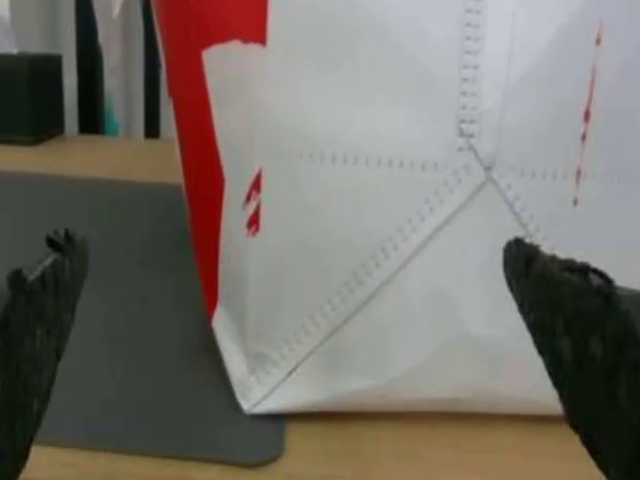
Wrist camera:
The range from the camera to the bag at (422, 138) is 9 in.
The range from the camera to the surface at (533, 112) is 9 in.
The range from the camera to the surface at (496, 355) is 10 in.
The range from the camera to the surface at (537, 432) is 10 in.
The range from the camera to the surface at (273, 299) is 9 in.
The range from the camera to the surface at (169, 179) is 24 in.
